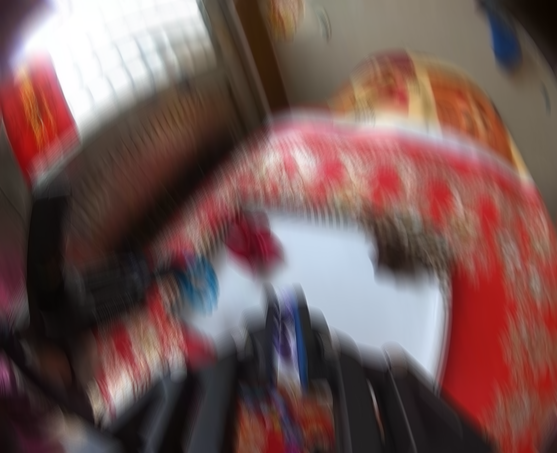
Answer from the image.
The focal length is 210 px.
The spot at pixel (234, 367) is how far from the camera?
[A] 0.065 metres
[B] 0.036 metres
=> [A] 0.065 metres
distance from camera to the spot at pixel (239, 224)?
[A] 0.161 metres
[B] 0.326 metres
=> [B] 0.326 metres
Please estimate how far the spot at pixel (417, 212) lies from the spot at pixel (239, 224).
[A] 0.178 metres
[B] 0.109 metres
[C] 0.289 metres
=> [C] 0.289 metres
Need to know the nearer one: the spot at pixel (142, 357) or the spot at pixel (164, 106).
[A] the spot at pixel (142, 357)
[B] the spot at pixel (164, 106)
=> [A] the spot at pixel (142, 357)
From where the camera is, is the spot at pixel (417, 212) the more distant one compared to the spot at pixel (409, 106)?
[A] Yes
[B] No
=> [B] No
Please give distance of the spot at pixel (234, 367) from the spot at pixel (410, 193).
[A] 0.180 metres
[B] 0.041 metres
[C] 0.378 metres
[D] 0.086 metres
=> [C] 0.378 metres
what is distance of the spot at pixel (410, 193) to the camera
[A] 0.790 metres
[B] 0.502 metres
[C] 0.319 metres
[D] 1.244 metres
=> [C] 0.319 metres
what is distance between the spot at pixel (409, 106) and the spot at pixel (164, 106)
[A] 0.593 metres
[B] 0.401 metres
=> [A] 0.593 metres
